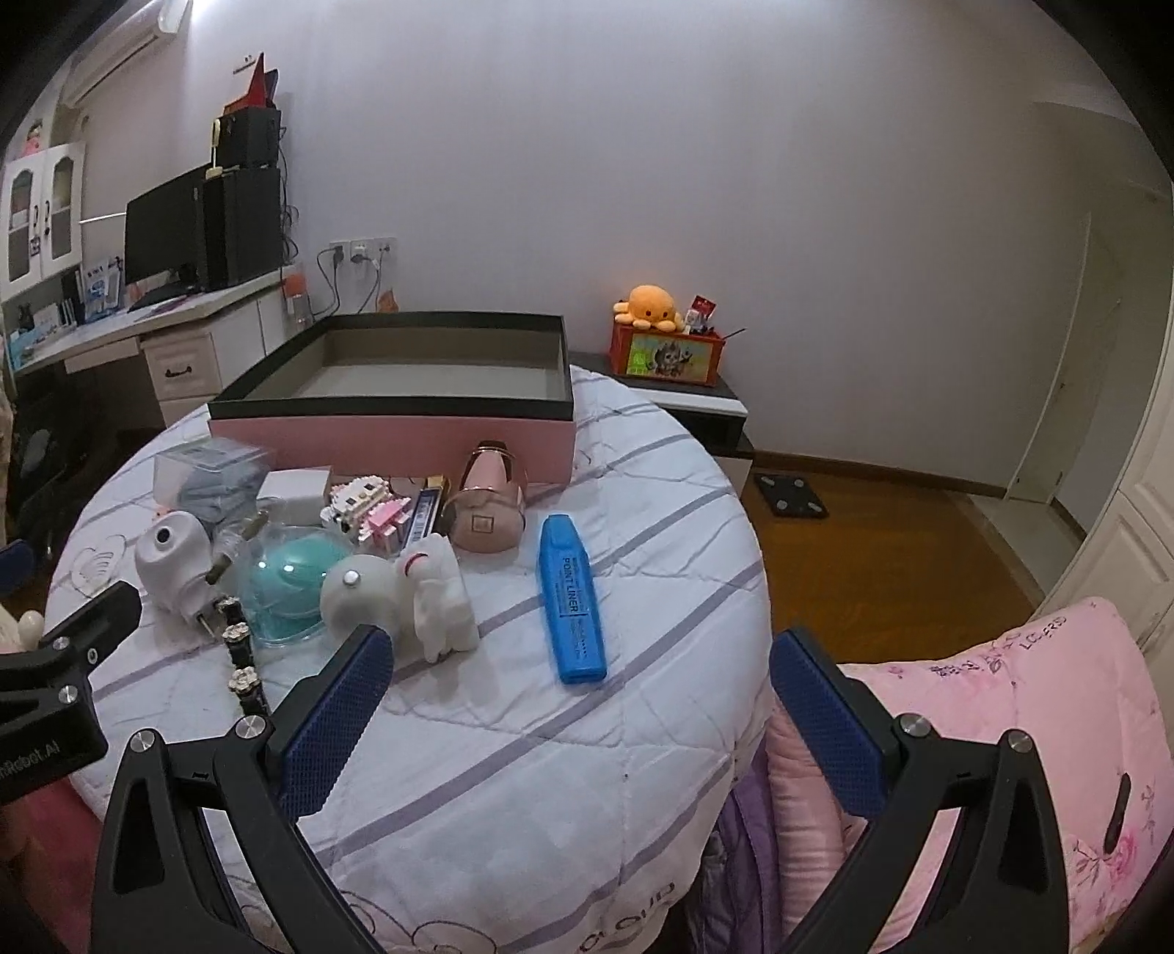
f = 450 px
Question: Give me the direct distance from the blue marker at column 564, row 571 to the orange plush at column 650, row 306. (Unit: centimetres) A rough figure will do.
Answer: Close to 116 centimetres.

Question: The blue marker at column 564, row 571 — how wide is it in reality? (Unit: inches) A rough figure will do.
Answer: 1 inch

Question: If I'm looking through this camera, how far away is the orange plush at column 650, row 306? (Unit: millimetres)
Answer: It's roughly 1199 millimetres from the lens.

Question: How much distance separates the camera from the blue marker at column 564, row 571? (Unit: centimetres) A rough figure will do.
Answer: About 22 centimetres from the camera.

